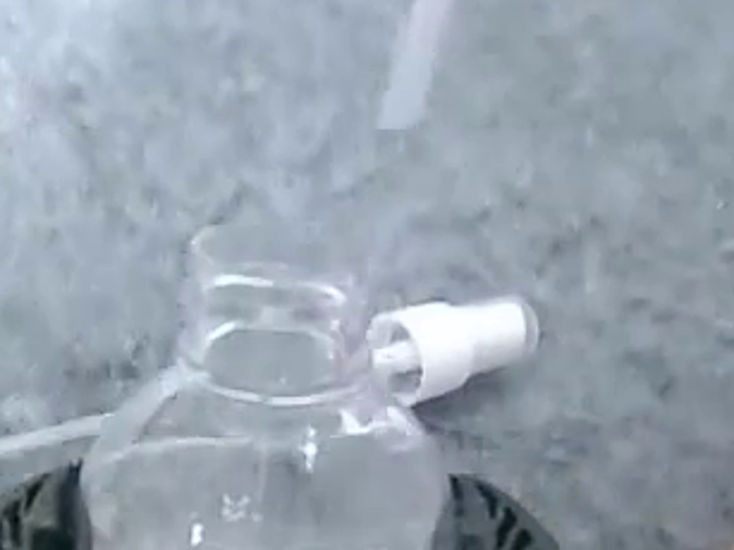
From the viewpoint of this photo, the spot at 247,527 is 12.6 centimetres away.
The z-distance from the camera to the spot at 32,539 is 11.4 centimetres.
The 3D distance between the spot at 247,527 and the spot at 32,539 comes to 2.5 centimetres.
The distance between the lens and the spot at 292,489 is 12.8 centimetres.
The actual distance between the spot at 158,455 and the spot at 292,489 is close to 1.7 centimetres.
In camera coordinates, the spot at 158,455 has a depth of 12.7 centimetres.
